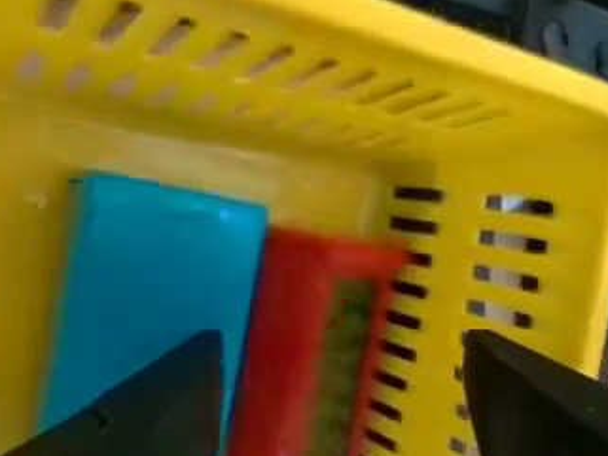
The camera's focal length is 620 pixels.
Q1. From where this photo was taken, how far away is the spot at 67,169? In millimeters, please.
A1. roughly 113 mm

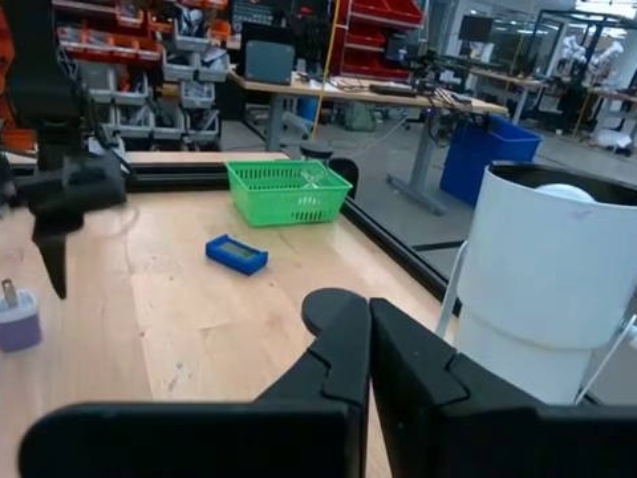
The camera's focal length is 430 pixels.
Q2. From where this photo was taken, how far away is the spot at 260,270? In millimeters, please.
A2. roughly 477 mm

